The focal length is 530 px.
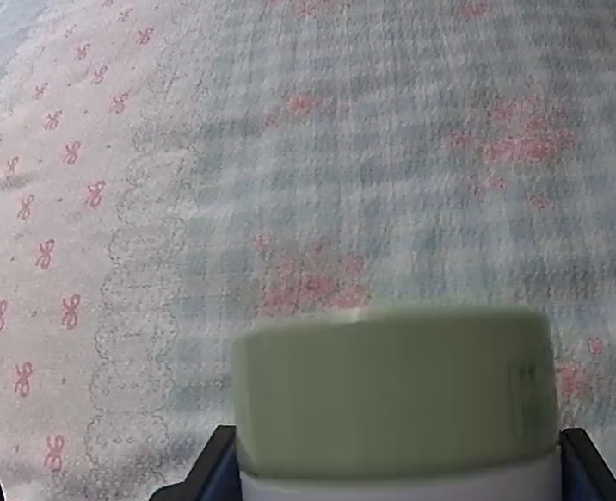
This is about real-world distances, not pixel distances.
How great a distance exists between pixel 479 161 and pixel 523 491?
6.14 inches

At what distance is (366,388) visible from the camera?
0.273ft

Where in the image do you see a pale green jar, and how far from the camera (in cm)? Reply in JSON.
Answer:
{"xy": [397, 429], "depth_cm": 7.9}

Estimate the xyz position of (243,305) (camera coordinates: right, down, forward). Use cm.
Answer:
(-2.5, 2.0, 19.8)

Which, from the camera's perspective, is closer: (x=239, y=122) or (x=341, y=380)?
(x=341, y=380)

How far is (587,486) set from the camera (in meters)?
0.076

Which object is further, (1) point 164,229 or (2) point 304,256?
(1) point 164,229

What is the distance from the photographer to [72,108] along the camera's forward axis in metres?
0.287

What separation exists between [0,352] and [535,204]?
24.2cm

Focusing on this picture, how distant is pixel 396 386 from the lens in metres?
0.082

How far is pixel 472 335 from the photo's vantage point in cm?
8.4

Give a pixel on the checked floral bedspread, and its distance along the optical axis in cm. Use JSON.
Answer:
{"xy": [397, 100], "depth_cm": 23.0}

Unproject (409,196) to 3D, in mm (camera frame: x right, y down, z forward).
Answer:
(39, -21, 204)

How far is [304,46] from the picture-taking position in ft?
0.867

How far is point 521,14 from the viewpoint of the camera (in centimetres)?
24.7

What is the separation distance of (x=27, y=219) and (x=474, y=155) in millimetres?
222

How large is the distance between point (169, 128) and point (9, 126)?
13.2 cm

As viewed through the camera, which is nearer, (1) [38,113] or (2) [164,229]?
(2) [164,229]

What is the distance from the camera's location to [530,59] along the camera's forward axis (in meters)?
0.227
